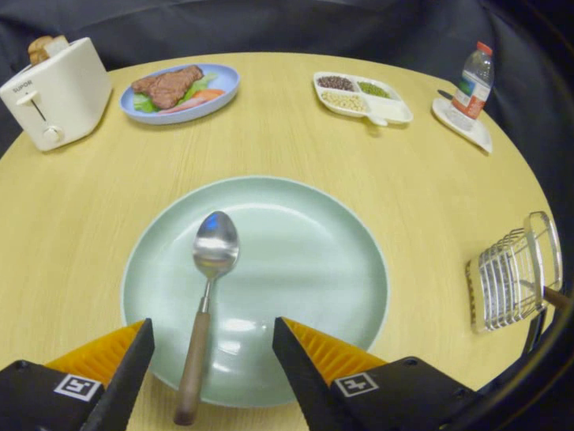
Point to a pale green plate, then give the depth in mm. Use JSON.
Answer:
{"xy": [305, 255], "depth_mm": 214}

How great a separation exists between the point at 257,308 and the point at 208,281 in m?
0.046

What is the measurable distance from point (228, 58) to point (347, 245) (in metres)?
0.576

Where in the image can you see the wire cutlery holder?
(512, 271)

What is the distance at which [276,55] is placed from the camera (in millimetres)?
524

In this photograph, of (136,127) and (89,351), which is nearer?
(89,351)

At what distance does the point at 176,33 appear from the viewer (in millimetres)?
502

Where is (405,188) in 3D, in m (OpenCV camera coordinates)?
(0.148, -0.036, 0.286)

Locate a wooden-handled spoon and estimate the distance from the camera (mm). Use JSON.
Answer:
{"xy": [208, 296], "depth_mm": 179}

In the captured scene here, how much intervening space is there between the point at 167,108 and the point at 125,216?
0.214 metres

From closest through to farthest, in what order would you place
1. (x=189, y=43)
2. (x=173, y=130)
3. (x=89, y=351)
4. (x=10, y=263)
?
(x=89, y=351) → (x=10, y=263) → (x=173, y=130) → (x=189, y=43)

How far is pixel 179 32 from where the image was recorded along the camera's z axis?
1.647ft

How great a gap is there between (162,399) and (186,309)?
92 mm

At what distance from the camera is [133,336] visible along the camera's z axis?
0.103m

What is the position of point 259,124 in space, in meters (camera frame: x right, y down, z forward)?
(-0.033, -0.145, 0.334)

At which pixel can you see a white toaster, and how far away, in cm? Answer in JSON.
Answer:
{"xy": [57, 93], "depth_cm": 19.2}

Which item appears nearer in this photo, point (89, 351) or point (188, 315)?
point (89, 351)

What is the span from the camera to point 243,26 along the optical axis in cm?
53.3

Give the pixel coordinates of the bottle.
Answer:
[475, 87]

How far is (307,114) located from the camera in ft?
1.175

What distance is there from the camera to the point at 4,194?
209 mm

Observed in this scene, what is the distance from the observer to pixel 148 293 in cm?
16.9
